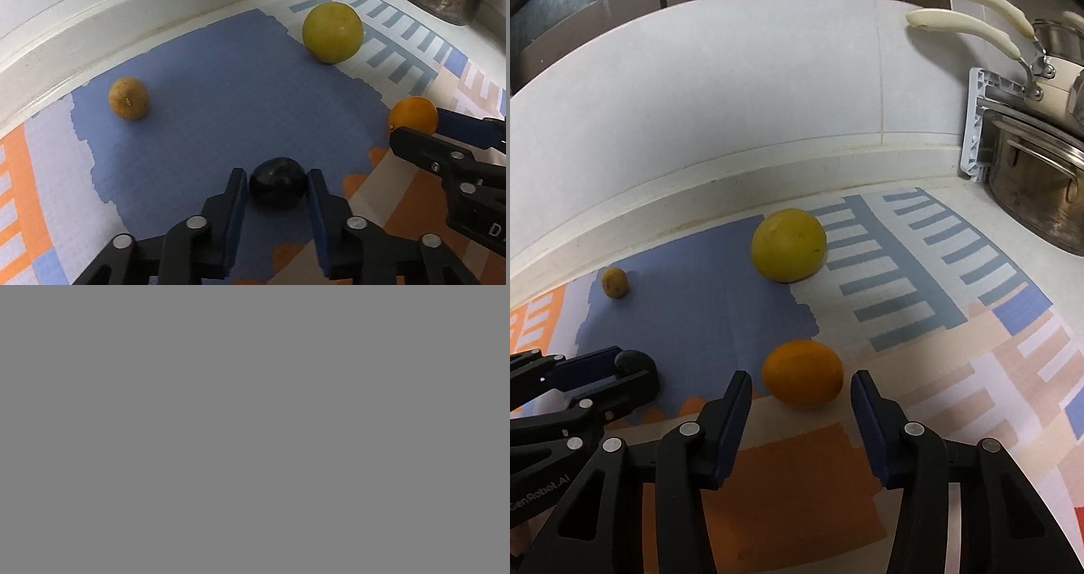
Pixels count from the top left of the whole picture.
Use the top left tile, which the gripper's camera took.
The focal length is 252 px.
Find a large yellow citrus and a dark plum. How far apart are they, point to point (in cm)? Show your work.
Large yellow citrus: at (332, 32), depth ≈ 17.3 cm
Dark plum: at (278, 187), depth ≈ 11.1 cm
Difference across the image ≈ 10.1 cm
Depth difference = 17.3 - 11.1 = 6.2 cm
Total distance = √(difference across the image² + depth difference²) = √(10.1² + 6.2²) = 11.9 cm
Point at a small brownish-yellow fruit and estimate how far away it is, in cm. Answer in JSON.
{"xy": [128, 98], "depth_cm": 13.1}
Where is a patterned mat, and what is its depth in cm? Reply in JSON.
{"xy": [181, 145], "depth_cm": 13.8}
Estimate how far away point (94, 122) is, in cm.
13.6
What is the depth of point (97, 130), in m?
0.134
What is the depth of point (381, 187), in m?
0.135
